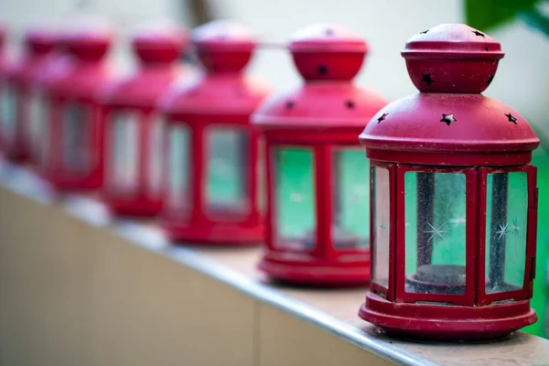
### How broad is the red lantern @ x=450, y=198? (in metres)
0.109 m

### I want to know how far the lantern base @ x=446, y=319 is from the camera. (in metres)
1.030 m

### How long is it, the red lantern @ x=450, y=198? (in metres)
0.211 m

